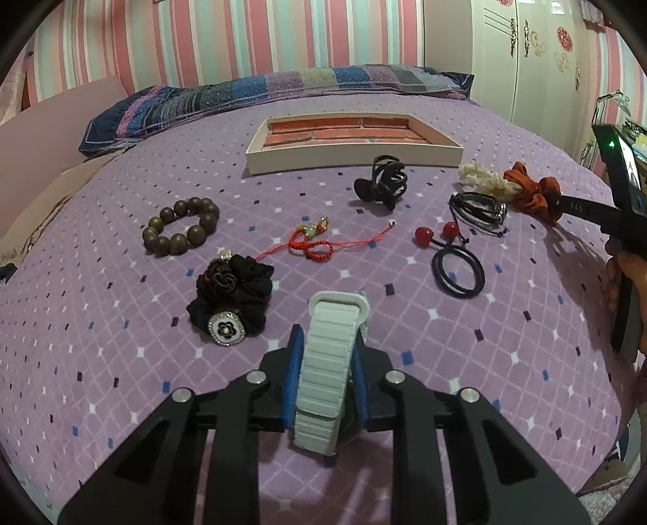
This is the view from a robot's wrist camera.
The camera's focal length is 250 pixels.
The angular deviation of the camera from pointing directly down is 45 degrees.
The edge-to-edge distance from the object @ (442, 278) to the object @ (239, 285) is 11.6 cm.
